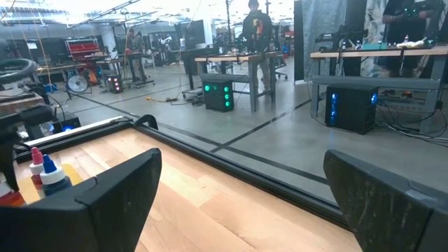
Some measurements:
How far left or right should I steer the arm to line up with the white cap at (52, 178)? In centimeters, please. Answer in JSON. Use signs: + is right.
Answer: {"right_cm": -25.6}
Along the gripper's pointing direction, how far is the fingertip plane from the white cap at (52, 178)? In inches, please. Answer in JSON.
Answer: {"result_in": 7.0}
